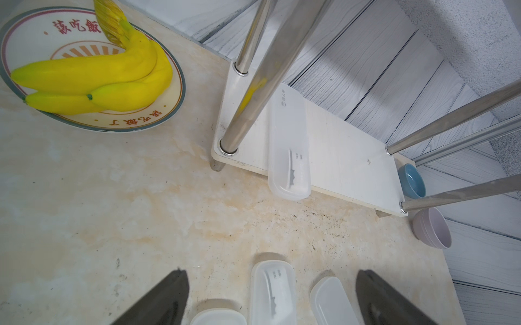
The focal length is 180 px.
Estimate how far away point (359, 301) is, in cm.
8.7
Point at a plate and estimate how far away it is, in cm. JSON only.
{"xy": [55, 33], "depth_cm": 25.0}
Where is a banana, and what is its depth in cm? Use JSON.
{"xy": [123, 96], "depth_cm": 22.5}
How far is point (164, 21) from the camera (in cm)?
37.1
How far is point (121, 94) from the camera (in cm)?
22.3
